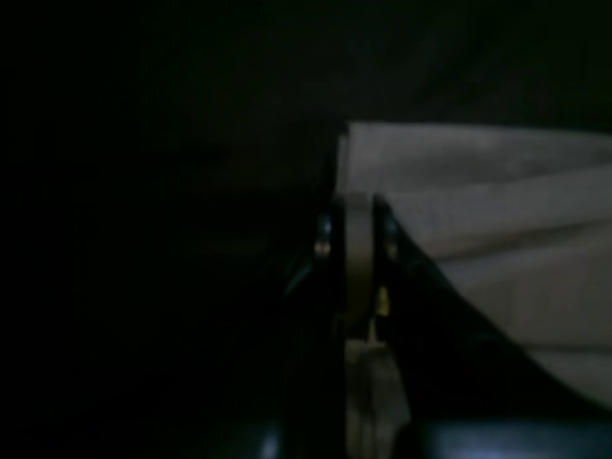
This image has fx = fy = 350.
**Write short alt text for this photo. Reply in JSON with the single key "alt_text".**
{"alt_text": "A very dark, blurry close-up of a dark gripper in front of a pale grey surface."}

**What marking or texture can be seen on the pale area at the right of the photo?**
Faint lines or folds

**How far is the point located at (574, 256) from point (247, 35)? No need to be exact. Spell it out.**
one hundred eighty-four millimetres

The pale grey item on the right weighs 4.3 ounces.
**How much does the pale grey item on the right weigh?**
The pale grey item on the right weighs 4.3 ounces.

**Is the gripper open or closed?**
The photo is too dark and blurry to tell for sure whether the gripper is open or closed.

